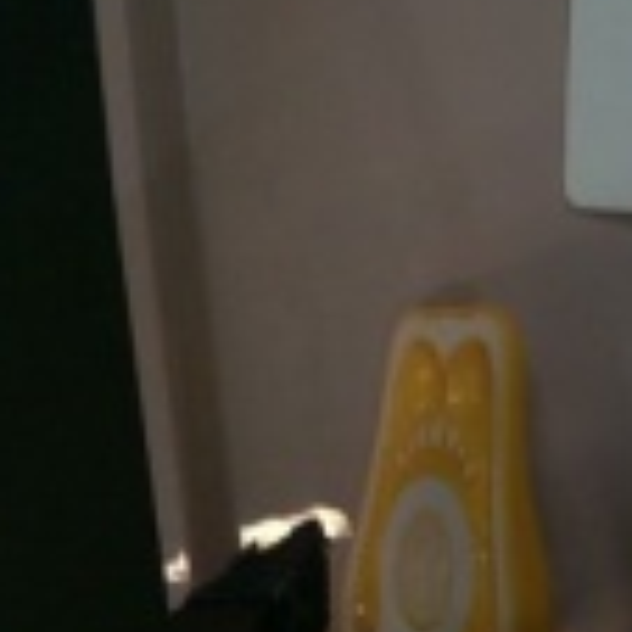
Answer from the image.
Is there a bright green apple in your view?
No, there is no green apple in view.
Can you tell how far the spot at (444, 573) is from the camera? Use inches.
approx. 6.7 inches
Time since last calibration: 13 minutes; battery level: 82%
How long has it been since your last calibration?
13 minutes
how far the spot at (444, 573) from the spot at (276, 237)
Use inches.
approx. 2.8 inches
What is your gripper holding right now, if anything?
Nothing that can be seen
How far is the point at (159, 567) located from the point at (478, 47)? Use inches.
approx. 4.8 inches
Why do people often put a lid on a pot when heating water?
A lid keeps the heat in, so the water boils faster.
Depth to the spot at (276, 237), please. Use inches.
approx. 8.2 inches
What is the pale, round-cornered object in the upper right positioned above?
It is above the yellow object with the oval on its front.
